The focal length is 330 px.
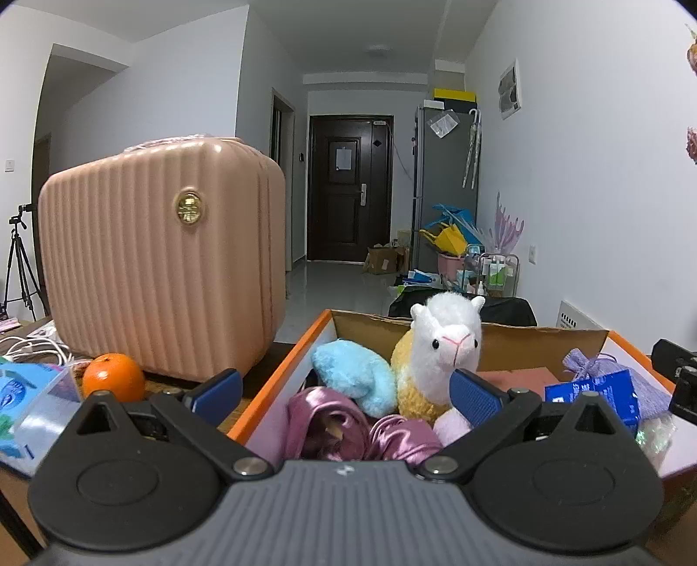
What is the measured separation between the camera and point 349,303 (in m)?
2.997

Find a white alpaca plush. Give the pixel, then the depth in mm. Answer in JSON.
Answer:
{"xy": [444, 344], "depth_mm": 197}

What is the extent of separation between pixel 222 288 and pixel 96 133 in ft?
11.722

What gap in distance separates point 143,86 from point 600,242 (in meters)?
3.521

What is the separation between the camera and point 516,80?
146.9 cm

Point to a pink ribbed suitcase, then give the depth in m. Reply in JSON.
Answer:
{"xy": [160, 261], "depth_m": 0.253}

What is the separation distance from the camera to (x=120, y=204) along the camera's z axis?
0.791 ft

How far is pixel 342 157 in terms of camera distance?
4.304 metres

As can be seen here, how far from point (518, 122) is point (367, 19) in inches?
74.24

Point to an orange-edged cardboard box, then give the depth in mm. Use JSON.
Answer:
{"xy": [281, 372], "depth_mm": 209}

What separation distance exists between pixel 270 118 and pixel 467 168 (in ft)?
6.510

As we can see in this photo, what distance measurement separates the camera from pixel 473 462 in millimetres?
60

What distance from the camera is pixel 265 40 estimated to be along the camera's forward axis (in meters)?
2.377

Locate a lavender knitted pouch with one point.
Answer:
(610,370)

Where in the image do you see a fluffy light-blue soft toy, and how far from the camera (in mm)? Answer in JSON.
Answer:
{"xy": [355, 376], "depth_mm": 243}

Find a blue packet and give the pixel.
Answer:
[604,390]

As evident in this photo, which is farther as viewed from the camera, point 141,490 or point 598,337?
point 598,337

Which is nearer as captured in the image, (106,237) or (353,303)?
(106,237)

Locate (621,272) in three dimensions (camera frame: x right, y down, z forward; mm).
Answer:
(890, -60, 776)

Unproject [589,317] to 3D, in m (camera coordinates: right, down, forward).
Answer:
(0.896, 0.097, 0.957)

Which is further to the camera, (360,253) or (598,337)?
(360,253)

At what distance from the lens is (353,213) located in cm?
450.6

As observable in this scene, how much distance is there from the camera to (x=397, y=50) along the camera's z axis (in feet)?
9.631
